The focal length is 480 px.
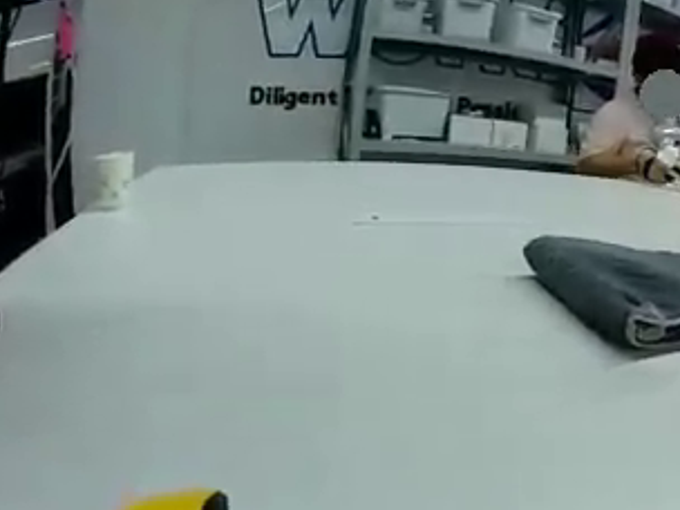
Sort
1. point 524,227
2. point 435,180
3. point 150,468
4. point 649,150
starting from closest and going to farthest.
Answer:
point 150,468, point 524,227, point 435,180, point 649,150

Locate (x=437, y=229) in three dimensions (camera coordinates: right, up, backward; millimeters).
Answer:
(129, 35, -621)

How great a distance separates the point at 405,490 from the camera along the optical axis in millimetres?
195

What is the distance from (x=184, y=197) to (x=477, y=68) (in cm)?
255.1

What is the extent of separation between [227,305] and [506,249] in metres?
0.333

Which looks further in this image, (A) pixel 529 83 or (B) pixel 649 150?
(A) pixel 529 83

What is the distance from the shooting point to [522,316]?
1.198 ft

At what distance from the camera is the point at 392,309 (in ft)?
1.247

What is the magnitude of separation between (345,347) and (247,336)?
75 mm

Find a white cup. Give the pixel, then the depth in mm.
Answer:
(110, 177), 700 mm

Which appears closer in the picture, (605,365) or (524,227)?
(605,365)

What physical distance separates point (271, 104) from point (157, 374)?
265.8cm

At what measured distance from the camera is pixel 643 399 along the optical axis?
0.243 m

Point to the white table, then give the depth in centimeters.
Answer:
(327, 403), 26.2 centimeters

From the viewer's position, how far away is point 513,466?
20.3 cm

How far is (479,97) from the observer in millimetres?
2880

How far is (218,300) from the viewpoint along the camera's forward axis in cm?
39.9

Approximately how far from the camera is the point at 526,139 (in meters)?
2.661

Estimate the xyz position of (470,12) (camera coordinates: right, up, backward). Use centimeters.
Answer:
(56.7, 122.9, -208.9)

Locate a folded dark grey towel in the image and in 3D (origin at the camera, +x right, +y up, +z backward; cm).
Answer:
[674, 287], at (28.6, -2.5, -33.3)
